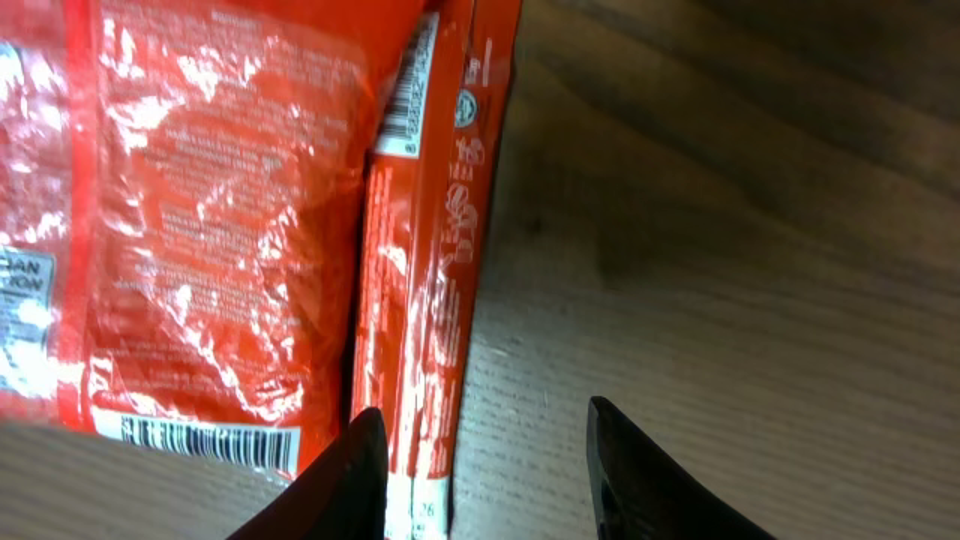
Relative to the claw's center line in the wrist camera, how far up or down is the slim red packet in cm?
Answer:
2.5 cm up
The slim red packet is how far from the camera in cm?
Answer:
11.0 cm
How far apart sideways are the gripper tips and the slim red packet, and in what direction in cm?
Answer:
1.0 cm to the left
